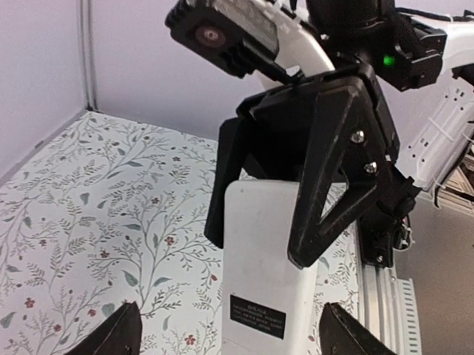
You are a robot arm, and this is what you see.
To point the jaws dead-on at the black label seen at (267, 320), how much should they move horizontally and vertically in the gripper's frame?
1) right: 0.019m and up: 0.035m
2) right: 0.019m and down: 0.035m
2) right: 0.019m and down: 0.035m
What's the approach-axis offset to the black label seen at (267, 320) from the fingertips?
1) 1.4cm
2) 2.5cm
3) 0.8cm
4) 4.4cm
2) 2.5cm
